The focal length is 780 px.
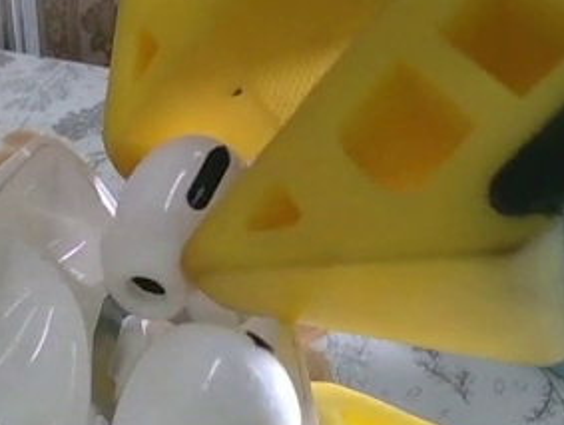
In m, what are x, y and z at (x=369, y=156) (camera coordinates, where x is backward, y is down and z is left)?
(-0.070, -0.005, -0.008)

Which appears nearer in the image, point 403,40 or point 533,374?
point 403,40

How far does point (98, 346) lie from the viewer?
0.074 metres

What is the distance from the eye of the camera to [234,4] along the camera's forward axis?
87 millimetres

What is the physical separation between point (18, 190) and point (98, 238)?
1.3 centimetres

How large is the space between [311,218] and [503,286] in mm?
17

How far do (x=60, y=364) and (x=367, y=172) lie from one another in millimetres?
31

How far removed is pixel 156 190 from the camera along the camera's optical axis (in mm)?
86

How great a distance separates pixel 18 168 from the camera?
0.261 feet

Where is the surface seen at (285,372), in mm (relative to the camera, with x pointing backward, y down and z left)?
(-78, 15, 0)

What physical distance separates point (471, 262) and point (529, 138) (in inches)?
0.41

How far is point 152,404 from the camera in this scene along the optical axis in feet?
0.208

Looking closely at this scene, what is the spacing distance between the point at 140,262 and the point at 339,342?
37.1 centimetres

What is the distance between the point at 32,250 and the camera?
75mm

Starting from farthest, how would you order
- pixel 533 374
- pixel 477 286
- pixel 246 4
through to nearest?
pixel 533 374
pixel 246 4
pixel 477 286

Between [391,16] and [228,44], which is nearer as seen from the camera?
[391,16]

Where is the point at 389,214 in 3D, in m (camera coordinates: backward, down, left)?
(-0.066, 0.000, -0.009)

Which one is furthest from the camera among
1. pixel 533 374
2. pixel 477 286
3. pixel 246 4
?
pixel 533 374

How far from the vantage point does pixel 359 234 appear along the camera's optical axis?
0.068m

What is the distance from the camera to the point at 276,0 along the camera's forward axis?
3.56 inches

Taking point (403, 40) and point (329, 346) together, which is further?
point (329, 346)

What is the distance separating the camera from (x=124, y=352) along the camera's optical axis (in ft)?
0.246

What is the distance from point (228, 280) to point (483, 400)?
363 mm
